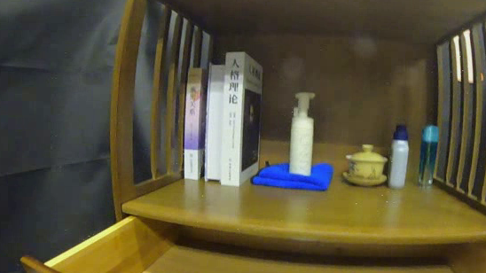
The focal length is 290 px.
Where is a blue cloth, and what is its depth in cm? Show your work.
Location: (277, 178)
Opposite edges: (254, 176), (332, 176)
Span in the image = 332 - 254 = 78 px
Physical span: about 14.8 cm
Distance from the camera = focal length * physical span / span in the image = 290 * 14.8 / 78 = 55.0 cm
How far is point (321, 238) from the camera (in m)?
0.322
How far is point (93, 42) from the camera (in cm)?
83.4
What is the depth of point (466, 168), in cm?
45.1
